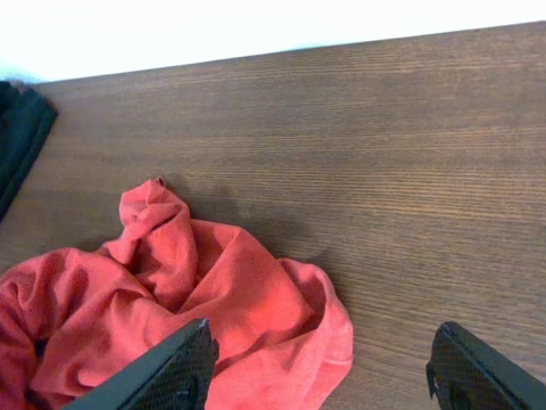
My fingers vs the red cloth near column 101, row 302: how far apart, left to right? 17.8 centimeters to the left, roughly.
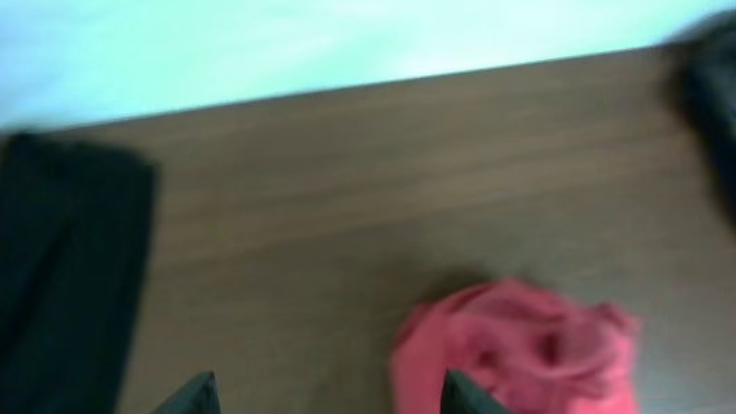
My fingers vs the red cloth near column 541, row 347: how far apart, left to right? 15.3 centimeters to the right, roughly.
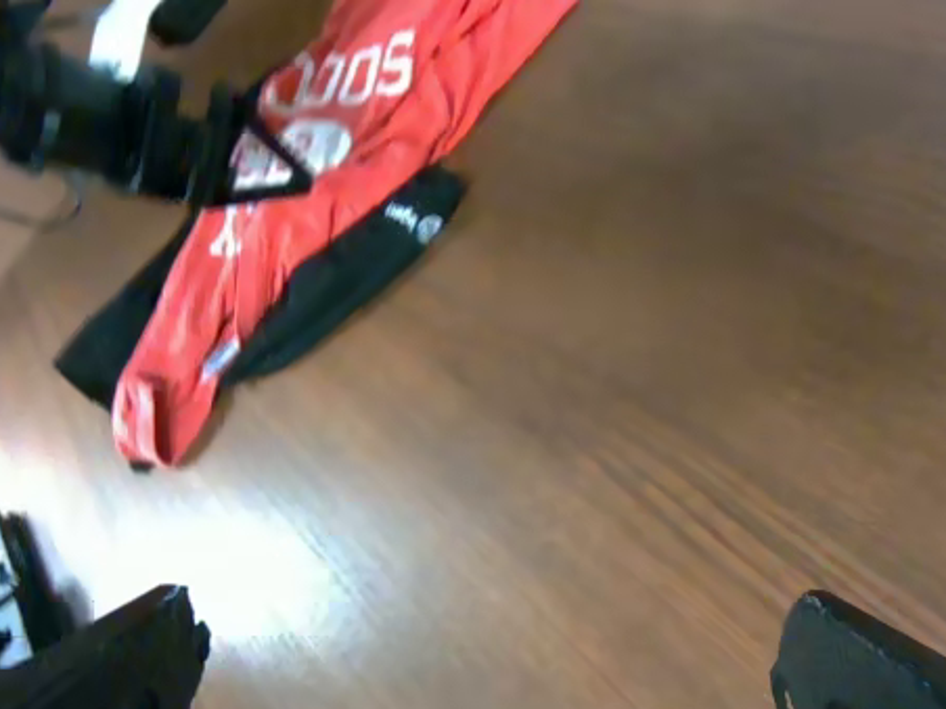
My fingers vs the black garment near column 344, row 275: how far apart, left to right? 10.4 centimeters to the left, roughly.
